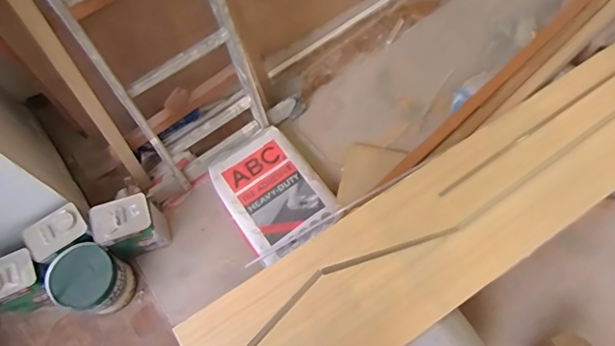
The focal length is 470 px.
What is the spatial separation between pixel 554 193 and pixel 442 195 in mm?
289

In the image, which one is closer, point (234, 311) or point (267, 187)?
point (234, 311)

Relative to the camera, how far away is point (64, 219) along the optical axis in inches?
49.70

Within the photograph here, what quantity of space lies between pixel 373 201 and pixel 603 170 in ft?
2.016

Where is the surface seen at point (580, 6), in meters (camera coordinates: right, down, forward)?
(0.870, -0.529, 1.484)

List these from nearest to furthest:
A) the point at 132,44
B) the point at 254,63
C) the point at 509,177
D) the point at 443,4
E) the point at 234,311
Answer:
the point at 234,311 < the point at 509,177 < the point at 132,44 < the point at 254,63 < the point at 443,4

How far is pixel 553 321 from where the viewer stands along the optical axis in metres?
1.379

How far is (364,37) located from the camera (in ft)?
5.764

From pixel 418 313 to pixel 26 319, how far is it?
3.667ft

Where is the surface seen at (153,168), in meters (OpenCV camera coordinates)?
(-0.514, -0.014, 1.547)

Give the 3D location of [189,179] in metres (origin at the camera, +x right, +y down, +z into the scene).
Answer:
(-0.378, 0.022, 1.491)

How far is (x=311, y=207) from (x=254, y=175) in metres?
0.208

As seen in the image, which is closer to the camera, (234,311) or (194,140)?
(234,311)

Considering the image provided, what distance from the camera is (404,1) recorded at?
180.6cm

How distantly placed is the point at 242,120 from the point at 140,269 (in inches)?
22.68

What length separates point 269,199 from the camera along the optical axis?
142.6 cm

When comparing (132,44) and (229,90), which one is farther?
(229,90)

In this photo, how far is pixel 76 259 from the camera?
3.945 feet

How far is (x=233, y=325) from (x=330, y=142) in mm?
709

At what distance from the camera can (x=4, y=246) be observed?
4.099 ft

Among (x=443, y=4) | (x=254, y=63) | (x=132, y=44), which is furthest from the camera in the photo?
(x=443, y=4)

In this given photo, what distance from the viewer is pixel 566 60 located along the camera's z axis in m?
1.427

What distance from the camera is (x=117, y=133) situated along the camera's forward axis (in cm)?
140.1
